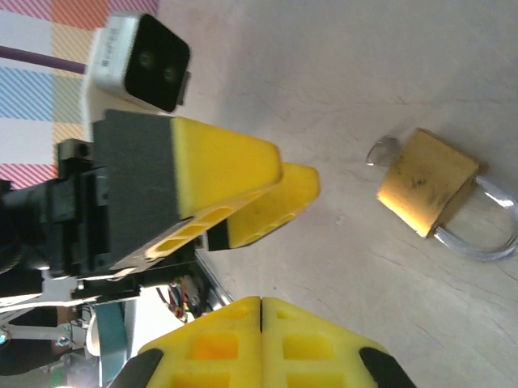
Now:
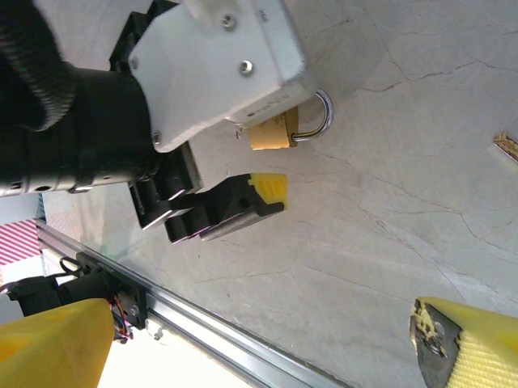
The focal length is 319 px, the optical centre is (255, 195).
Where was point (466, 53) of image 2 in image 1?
out of view
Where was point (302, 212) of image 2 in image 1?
[428, 318]
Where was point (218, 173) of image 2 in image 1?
[325, 215]
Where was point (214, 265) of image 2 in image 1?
hidden
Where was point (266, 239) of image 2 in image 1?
[363, 320]
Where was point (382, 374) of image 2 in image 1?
out of view
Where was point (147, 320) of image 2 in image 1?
[204, 314]
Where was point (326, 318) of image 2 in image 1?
out of view
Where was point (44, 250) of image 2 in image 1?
hidden
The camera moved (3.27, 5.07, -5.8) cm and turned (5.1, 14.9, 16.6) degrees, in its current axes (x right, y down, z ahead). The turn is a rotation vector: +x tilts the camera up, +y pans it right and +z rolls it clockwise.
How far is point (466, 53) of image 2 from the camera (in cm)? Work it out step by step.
In image 1: out of view, so can't triangulate
Estimated depth: about 17.5 cm
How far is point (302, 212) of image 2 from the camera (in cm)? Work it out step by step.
In image 1: (428, 318)
Lens distortion: small
Corrected for the turn = (428, 318) rotated by (-5.1, -14.9, -16.6) degrees = (365, 296)
Shift in y = 296 - 212 = 84 px
Pixels from centre = 296 - 195 = 101 px
Depth = (focal length * move down - pixels from centre * move ahead) / shift = (319 * 5.07 - 101 * (-5.8)) / 84 = (1617.33 - (-585.8)) / 84 = 2203.13 / 84 = 26.2 cm
